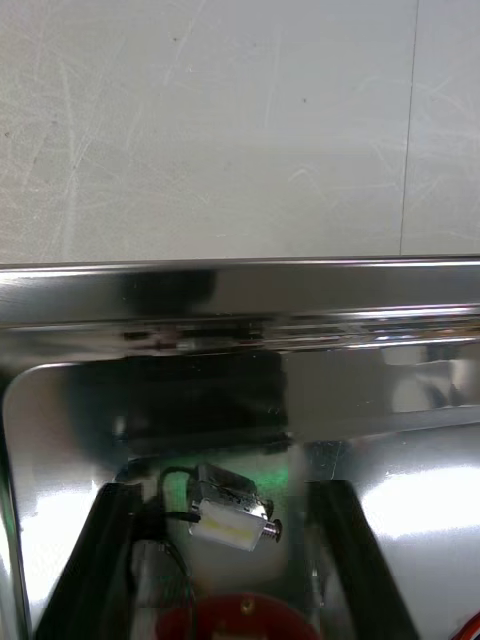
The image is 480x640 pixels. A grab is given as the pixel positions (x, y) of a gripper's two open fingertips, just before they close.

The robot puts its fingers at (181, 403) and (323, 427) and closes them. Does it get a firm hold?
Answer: No

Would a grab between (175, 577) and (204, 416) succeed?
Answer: Yes

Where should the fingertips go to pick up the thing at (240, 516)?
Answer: [[196, 551], [245, 456]]

